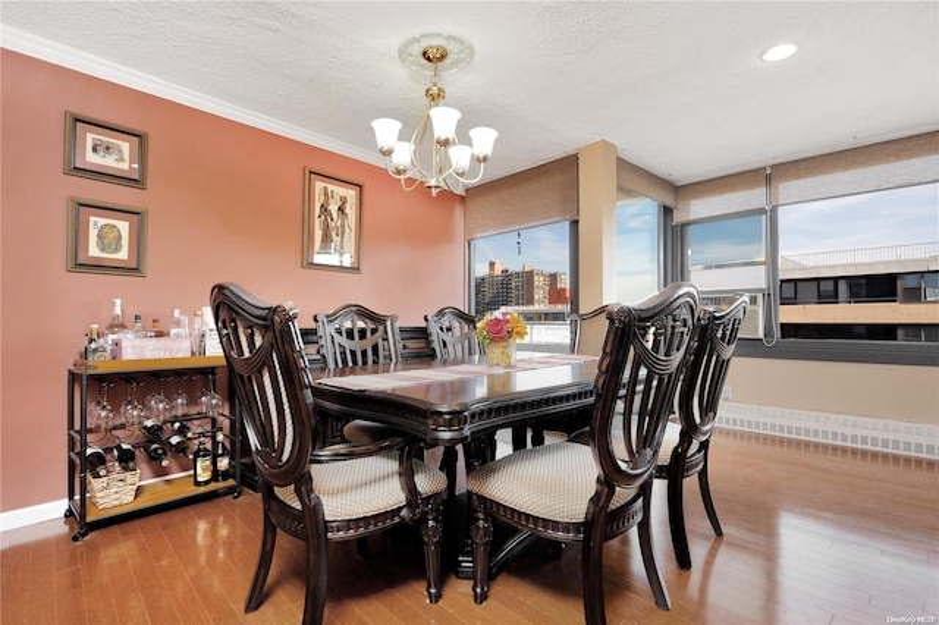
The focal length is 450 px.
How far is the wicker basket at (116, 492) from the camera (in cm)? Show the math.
Edges: (86, 484), (139, 484)
Actual size ≈ 26.6 cm
Size in pixels = 139 - 86 = 53 px
Depth = focal length × actual size / size in pixels = 450 × 26.6 / 53 = 225.8 cm
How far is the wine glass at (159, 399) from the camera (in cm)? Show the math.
Edges: (156, 378), (161, 421)
Actual size ≈ 24.7 cm
Size in pixels = √((161 - 156)² + (421 - 378)²) = 43 px
Depth = focal length × actual size / size in pixels = 450 × 24.7 / 43 = 258.5 cm
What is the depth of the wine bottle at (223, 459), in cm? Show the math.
Edges: (220, 430), (222, 481)
Actual size ≈ 30.6 cm
Size in pixels = √((222 - 220)² + (481 - 430)²) = 51 px
Depth = focal length × actual size / size in pixels = 450 × 30.6 / 51 = 270.0 cm
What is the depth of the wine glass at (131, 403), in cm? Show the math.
Edges: (133, 379), (133, 427)
Actual size ≈ 26.7 cm
Size in pixels = 427 - 379 = 48 px
Depth = focal length × actual size / size in pixels = 450 × 26.7 / 48 = 250.3 cm
